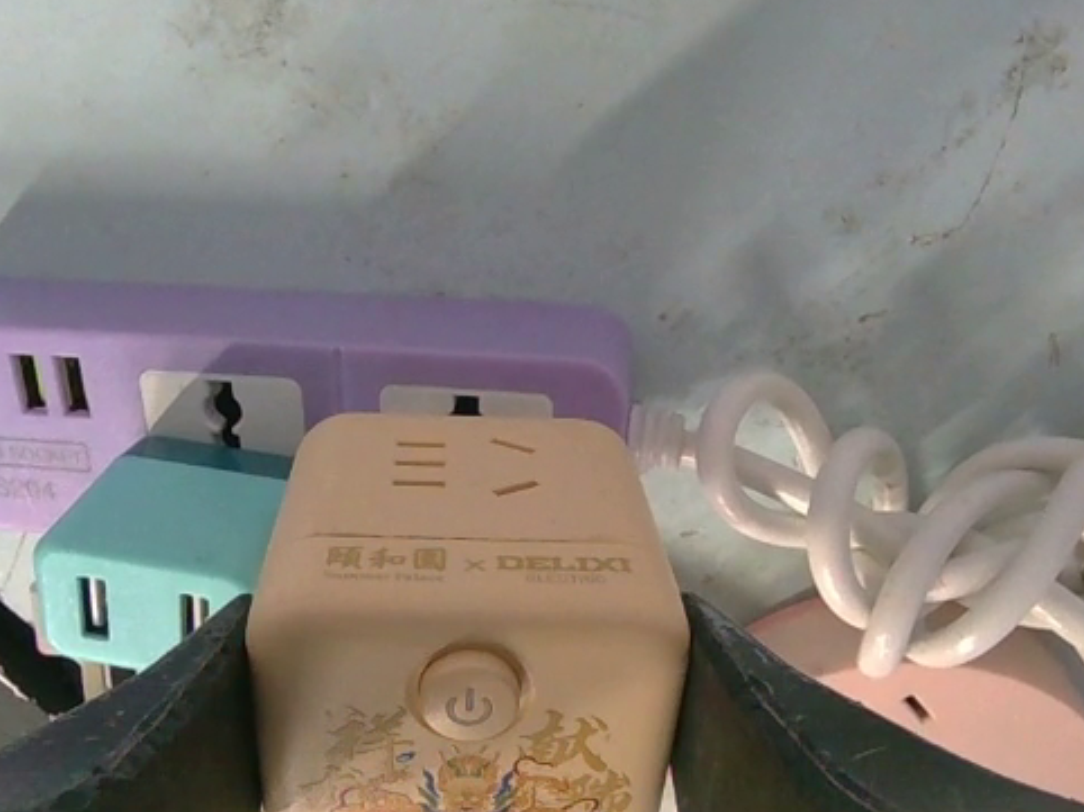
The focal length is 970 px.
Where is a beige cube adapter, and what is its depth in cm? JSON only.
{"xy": [468, 635], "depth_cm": 11.6}
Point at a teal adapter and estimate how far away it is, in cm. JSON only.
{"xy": [151, 554], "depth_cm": 16.3}
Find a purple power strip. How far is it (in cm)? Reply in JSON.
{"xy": [5, 340], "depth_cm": 19.4}
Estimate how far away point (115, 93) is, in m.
0.20
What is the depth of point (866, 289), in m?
0.20
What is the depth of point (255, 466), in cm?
19.3
